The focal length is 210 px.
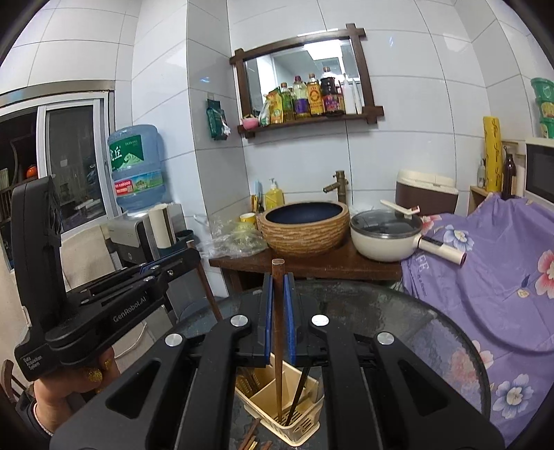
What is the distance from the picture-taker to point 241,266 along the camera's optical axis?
86.7cm

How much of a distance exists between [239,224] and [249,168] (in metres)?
0.398

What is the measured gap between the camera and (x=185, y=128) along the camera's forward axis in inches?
32.27

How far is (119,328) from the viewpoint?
0.077 meters

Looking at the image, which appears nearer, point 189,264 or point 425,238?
point 189,264

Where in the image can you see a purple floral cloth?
(492,277)

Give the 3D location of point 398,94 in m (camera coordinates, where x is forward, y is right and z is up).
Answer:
(0.784, 0.598, 0.639)

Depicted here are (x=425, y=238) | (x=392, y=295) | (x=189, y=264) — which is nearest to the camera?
(x=189, y=264)

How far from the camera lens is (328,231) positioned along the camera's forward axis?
759mm

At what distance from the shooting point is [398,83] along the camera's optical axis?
76.1 centimetres

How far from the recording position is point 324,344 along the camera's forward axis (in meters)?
0.070

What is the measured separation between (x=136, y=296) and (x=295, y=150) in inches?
43.08

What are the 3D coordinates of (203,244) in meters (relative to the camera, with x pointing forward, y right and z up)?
(0.917, -0.330, -0.096)

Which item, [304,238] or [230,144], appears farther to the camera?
[230,144]

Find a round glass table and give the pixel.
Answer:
[433,332]

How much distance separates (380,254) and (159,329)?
118.8 centimetres

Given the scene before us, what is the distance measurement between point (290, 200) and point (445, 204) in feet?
2.650

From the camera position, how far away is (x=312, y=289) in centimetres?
63.0

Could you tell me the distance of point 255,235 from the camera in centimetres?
94.2
